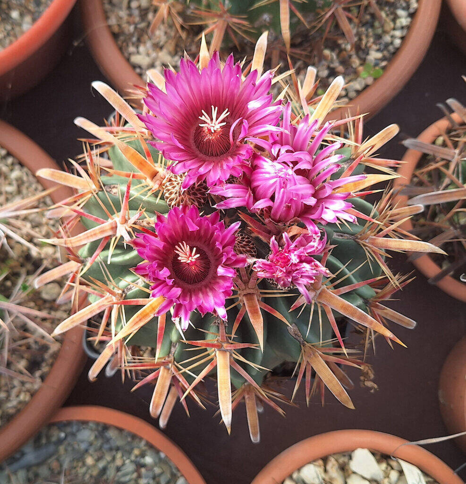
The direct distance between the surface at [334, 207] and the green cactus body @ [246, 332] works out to 91mm.
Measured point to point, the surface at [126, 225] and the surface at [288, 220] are 67mm apart.
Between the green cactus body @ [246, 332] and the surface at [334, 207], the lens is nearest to the surface at [334, 207].
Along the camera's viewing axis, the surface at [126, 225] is 287mm out.
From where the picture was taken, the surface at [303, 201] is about 253mm away.
